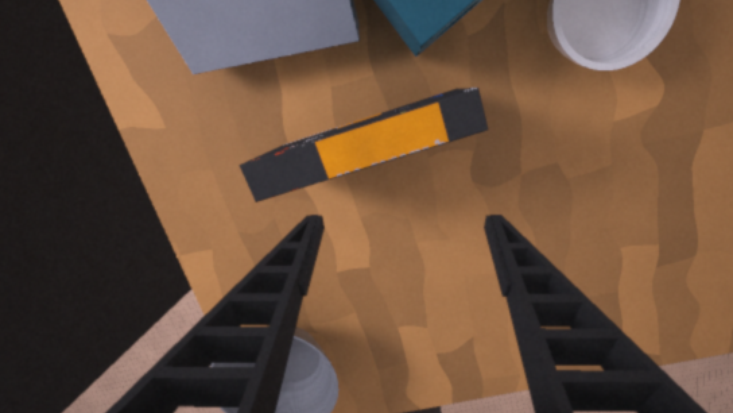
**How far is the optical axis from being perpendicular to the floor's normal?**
~71 degrees.

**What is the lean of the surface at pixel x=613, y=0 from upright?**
~90 degrees.

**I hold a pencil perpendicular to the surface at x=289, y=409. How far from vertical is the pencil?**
~59 degrees.

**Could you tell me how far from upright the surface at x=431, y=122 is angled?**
~90 degrees.

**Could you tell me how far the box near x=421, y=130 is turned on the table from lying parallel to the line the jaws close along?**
~17 degrees.

